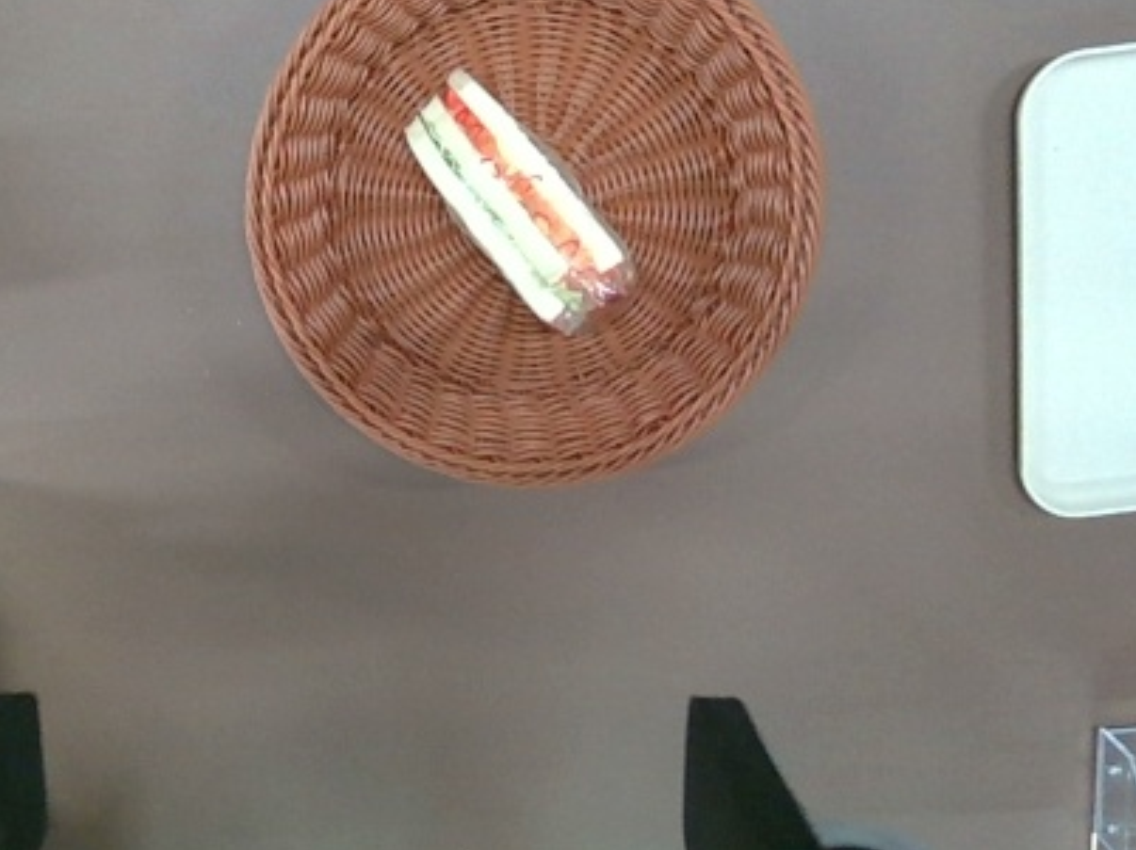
Query: Which would hide a smaller part of the camera image when carried close to the lens, the basket at (363, 320) or the sandwich?
Result: the sandwich
Query: If each were laid down on its own shelf, which would need the longer shelf, the sandwich or the basket at (363, 320)?
Result: the basket
Query: If the camera turned away from the basket at (363, 320) by mistake, from which edge of the view would the basket at (363, 320) leave, right or left?
Result: left
